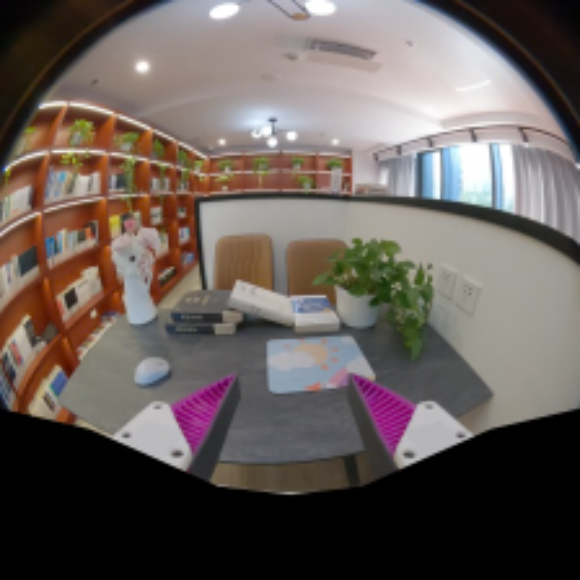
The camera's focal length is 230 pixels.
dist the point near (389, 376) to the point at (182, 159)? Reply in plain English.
They're about 153.1 inches apart.
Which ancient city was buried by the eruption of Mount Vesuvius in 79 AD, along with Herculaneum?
Pompeii was buried by that eruption.
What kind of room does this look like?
It looks like an office or reading room lined with wooden bookshelves.
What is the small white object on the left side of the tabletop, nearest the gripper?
A computer mouse
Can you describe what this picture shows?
A gripper with two purple-and-white fingers reaches toward a grey table holding books, a mouse, a colourful mouse pad, a white vase-like ornament and a leafy plant, with bookshelves along the wall.
